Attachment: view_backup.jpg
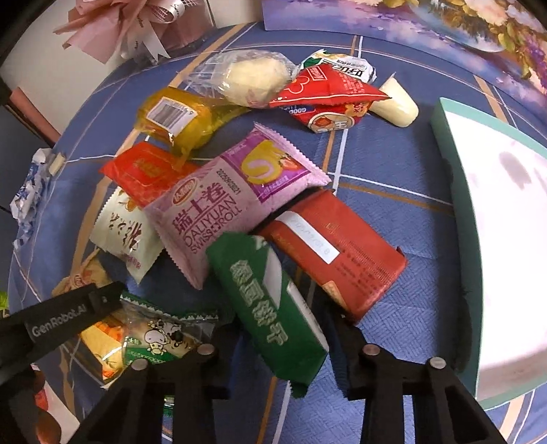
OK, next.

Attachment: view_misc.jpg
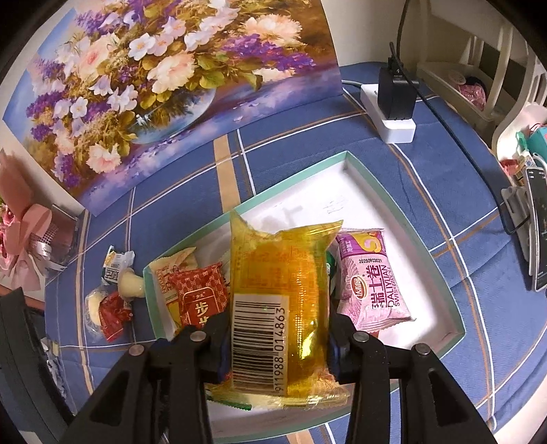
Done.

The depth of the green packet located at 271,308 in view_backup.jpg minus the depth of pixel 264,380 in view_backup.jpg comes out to -2.6 centimetres.
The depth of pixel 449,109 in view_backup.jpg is 13.4 centimetres.
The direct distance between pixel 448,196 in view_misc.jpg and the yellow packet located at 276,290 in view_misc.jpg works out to 24.8 centimetres.
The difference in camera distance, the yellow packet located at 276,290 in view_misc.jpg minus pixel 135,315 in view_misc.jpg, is -16.0 centimetres.
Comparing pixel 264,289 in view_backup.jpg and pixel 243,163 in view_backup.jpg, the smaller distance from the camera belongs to pixel 264,289 in view_backup.jpg.
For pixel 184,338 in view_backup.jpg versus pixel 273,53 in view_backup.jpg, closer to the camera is pixel 184,338 in view_backup.jpg.
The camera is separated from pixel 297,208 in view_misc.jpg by 24.0 centimetres.
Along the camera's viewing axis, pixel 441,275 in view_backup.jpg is 11.0 centimetres out.
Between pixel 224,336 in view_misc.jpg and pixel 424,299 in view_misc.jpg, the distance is 19.2 centimetres.
